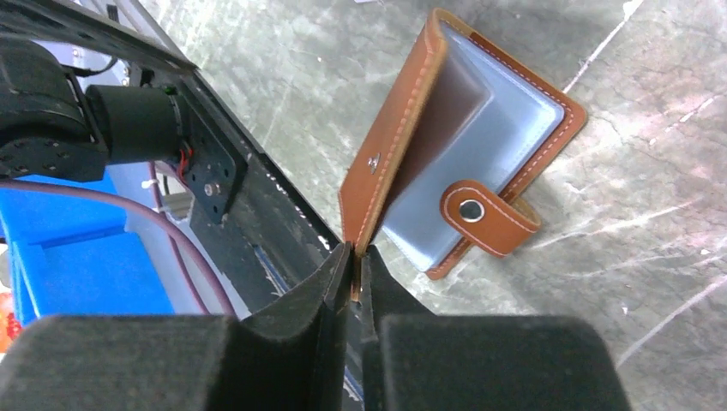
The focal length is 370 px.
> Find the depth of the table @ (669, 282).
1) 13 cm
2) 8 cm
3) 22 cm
1
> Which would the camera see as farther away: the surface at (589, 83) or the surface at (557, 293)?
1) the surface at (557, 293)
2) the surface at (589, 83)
1
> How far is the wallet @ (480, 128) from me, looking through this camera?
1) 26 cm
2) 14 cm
2
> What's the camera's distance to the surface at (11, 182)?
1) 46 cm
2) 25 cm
2
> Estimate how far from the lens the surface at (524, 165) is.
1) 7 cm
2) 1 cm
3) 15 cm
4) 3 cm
3
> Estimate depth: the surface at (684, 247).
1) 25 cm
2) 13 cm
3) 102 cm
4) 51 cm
2
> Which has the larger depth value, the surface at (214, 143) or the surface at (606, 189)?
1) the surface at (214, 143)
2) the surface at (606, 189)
1
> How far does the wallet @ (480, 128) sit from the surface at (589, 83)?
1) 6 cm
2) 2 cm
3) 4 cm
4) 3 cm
3
